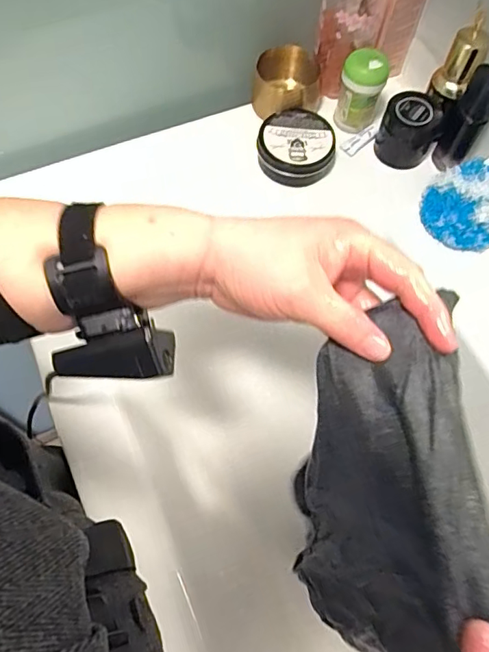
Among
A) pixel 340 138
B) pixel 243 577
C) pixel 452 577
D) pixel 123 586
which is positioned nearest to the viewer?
pixel 452 577

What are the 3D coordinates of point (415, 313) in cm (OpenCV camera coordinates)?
(8.9, -0.7, 26.4)

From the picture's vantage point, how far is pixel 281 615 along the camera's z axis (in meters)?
0.493

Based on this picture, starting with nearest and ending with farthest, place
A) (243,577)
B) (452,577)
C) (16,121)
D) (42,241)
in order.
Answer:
(452,577)
(42,241)
(243,577)
(16,121)

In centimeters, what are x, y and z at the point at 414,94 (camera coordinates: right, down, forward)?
(18.1, -24.8, 54.6)

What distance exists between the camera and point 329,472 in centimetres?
32.9

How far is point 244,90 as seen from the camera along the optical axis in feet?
1.935

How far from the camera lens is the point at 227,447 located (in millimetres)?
544

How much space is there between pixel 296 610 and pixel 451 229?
0.402 m

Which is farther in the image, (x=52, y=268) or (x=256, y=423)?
(x=256, y=423)

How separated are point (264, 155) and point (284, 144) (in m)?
0.024

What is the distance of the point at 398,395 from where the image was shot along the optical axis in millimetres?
262

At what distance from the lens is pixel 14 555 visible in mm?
165

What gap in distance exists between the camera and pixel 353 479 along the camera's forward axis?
30.3 centimetres

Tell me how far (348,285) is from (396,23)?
0.425m

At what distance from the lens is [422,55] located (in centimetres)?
61.2

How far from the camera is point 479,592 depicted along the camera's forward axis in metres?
0.231

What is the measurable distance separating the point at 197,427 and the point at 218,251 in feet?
1.003

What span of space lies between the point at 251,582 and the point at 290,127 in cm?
47.4

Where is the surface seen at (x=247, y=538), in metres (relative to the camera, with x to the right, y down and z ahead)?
(0.003, 0.219, 0.525)

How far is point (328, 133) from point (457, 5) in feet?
0.681

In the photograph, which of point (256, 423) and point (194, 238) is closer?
point (194, 238)
